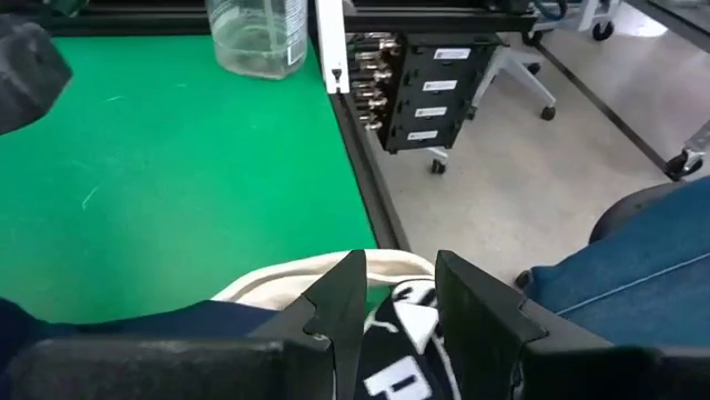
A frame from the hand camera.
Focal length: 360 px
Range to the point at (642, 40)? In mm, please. approx. 2349 millimetres
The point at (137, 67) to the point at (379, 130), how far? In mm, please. approx. 307 millimetres
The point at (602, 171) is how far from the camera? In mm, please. approx. 1520 millimetres
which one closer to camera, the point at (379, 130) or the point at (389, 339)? the point at (389, 339)
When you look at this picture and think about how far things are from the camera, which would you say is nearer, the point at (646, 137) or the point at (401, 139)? the point at (401, 139)
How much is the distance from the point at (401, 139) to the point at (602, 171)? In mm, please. approx. 1399 millimetres
